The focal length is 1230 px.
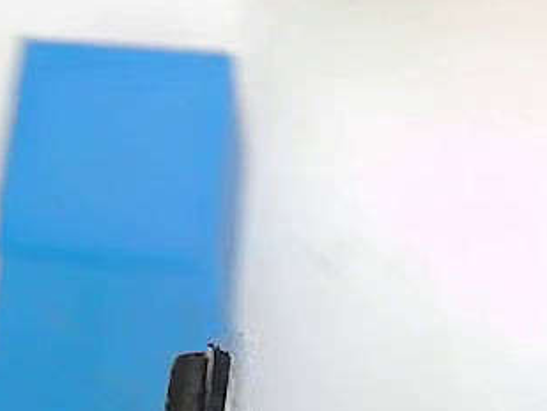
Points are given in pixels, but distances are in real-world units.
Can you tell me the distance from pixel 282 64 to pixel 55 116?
0.08 meters

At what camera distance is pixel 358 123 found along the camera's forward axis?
0.33 m

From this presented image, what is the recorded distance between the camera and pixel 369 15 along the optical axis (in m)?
0.34

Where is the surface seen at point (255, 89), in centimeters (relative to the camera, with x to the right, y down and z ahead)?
(-0.5, -3.1, 32.8)

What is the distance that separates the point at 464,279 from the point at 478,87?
0.06m

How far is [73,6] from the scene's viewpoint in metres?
0.34

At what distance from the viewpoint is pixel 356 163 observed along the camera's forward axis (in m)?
0.32

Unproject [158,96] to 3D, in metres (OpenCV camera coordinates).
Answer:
(-0.026, -0.024, 0.271)

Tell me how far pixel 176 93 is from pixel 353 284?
0.234 ft

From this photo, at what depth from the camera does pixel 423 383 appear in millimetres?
298

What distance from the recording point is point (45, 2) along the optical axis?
1.109 feet

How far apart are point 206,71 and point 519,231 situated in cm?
9.6

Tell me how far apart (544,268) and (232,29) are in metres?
0.11

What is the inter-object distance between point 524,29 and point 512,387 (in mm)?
103

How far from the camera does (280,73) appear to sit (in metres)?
0.33

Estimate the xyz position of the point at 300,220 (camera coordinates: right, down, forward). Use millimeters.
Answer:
(7, 4, 314)

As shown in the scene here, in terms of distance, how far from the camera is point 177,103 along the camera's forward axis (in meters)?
0.27

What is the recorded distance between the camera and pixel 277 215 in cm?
31.4
